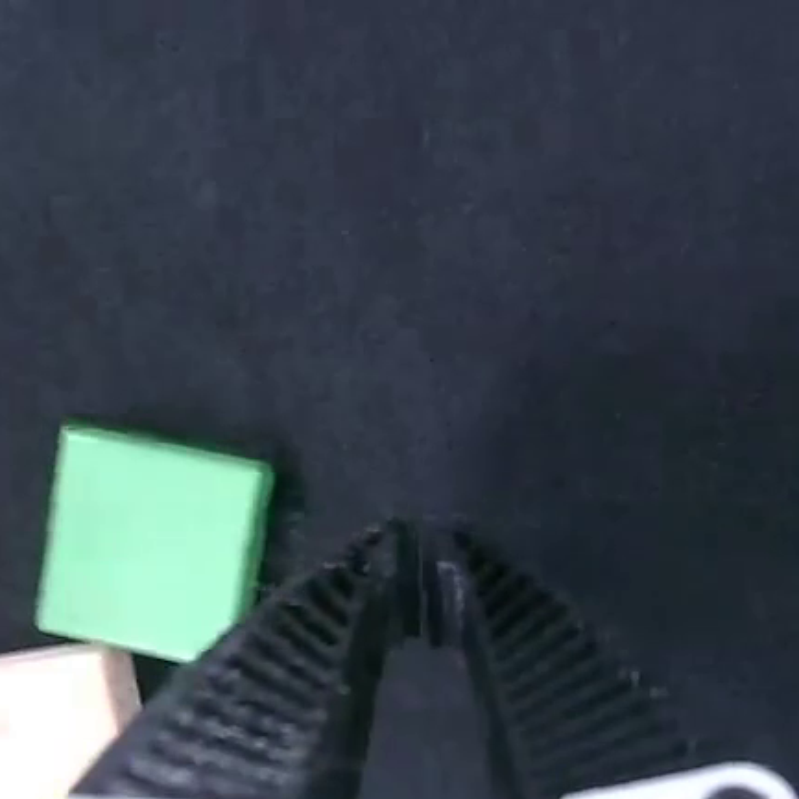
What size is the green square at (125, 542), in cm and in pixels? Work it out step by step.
Actual size ≈ 3.7 cm
Edge pixels: (48, 529), (257, 565)
Apparent size = sqrt((257 - 48)^2 + (565 - 529)^2) = 212 px
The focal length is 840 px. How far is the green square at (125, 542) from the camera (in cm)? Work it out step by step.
Distance from the camera = focal length * actual size / apparent size = 840 * 3.7 / 212 = 14.7 cm
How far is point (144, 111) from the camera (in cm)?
14.6
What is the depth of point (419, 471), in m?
0.14
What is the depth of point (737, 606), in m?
0.14
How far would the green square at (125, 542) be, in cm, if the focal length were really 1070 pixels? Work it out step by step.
Distance from the camera = focal length * actual size / apparent size = 1070 * 3.7 / 212 = 18.7 cm
